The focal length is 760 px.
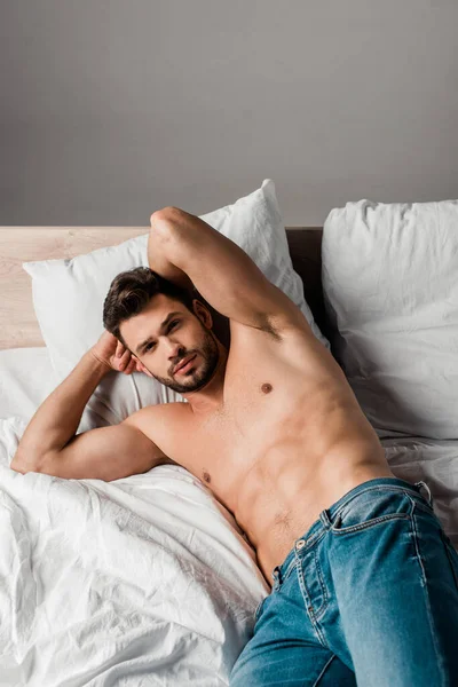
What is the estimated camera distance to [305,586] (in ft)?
3.99

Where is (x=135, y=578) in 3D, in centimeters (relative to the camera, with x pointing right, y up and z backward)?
(-16, -40, -130)

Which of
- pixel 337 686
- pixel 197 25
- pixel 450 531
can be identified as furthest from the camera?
pixel 197 25

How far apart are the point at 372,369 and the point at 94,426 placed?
0.65m

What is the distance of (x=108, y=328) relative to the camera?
1.59 metres

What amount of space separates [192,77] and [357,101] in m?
0.49

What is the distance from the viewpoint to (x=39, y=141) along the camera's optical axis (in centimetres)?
225

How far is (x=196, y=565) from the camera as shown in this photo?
52.4 inches

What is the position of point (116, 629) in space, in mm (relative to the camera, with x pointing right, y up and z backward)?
(-178, -451, -1206)

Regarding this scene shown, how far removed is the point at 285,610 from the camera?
123cm

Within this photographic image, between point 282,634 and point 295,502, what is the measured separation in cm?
24

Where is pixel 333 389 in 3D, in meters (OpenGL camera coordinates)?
(0.20, -0.09, -1.45)

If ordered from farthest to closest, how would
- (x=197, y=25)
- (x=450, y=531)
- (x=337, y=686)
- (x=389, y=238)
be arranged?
1. (x=197, y=25)
2. (x=389, y=238)
3. (x=450, y=531)
4. (x=337, y=686)

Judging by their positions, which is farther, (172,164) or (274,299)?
(172,164)

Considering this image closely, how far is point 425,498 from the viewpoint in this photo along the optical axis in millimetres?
1277

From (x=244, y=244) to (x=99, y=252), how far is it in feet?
1.12

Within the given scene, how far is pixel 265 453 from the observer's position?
144 centimetres

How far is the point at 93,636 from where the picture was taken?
1195 mm

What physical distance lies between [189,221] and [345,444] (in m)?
0.53

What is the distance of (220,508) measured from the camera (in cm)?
147

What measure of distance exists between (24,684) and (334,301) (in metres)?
1.04

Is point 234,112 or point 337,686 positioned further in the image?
point 234,112
